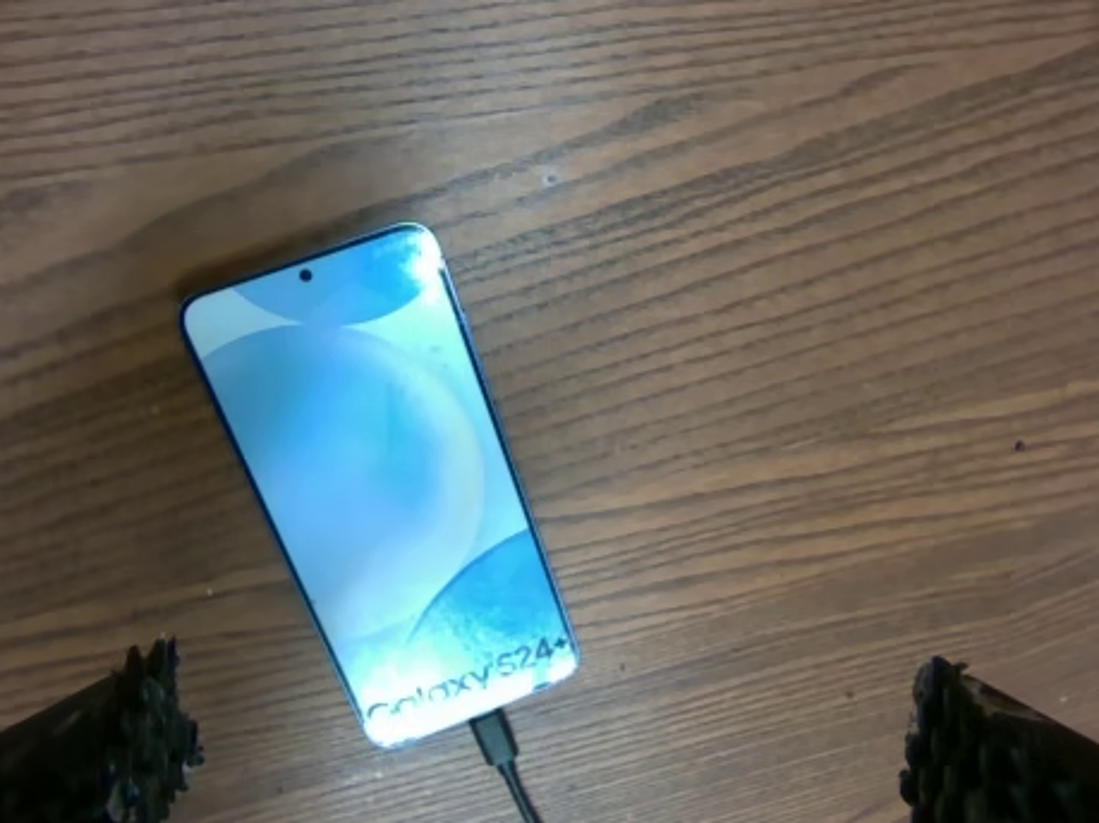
What's the end-to-end length of the phone at (329, 343)? Tell me briefly. I make the phone at (329, 343) about 6.2 in.
To pick up the phone at (329, 343), how wide is it across? Tell me briefly. Around 2.9 in, I'd say.
The phone at (329, 343) — depth? Tell me briefly. It's roughly 8.8 in from the lens.
